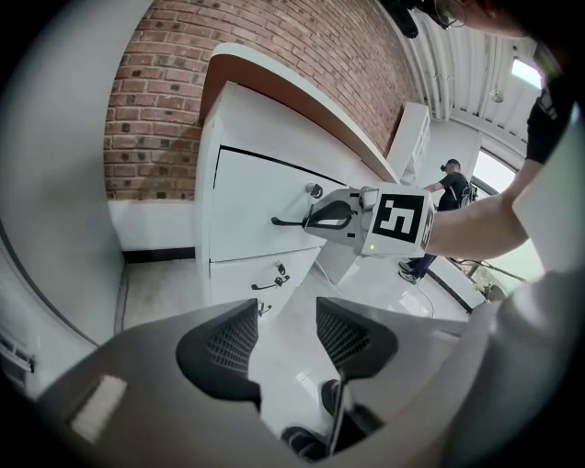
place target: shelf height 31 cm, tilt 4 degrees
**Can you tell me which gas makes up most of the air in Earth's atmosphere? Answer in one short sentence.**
Nitrogen makes up most of the air in Earth's atmosphere.

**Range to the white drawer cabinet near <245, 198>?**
Roughly 20.7 centimetres.

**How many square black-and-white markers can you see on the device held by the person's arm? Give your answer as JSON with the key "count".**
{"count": 1}

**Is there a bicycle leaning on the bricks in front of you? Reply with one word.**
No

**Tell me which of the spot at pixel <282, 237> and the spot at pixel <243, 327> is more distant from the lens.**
It's the spot at pixel <282, 237>.

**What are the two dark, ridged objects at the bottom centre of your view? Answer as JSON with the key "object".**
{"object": "gripper fingers"}

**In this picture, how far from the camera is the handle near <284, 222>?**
Estimated at 27.5 centimetres.

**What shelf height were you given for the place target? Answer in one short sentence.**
The shelf height for the place target is 31 cm.

